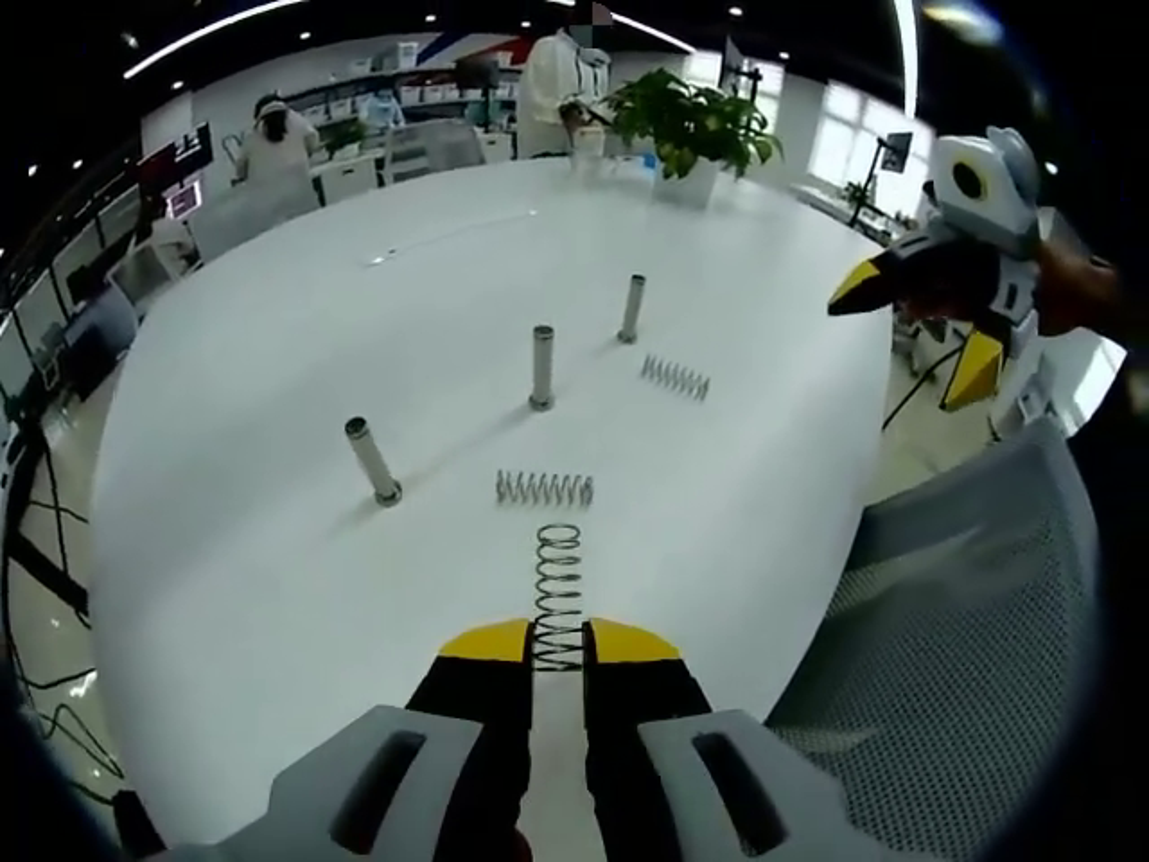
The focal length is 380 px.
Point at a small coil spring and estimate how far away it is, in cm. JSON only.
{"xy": [672, 376], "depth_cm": 27.9}
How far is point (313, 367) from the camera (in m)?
0.272
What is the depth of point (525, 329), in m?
0.310
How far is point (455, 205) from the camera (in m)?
0.589
